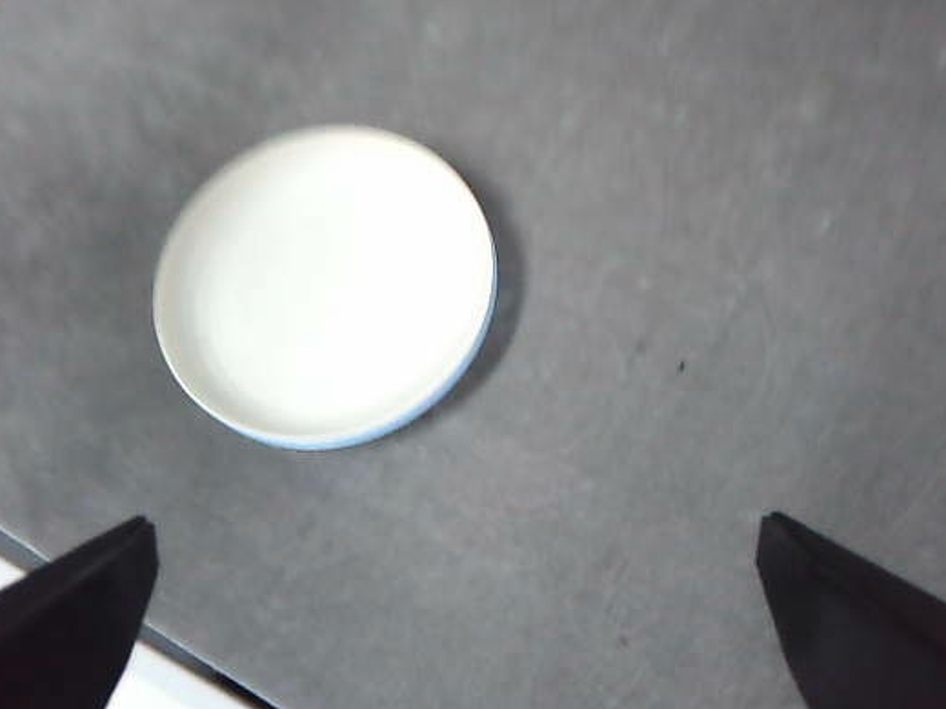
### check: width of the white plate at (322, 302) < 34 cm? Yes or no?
Yes

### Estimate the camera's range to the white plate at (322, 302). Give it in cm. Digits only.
49.7

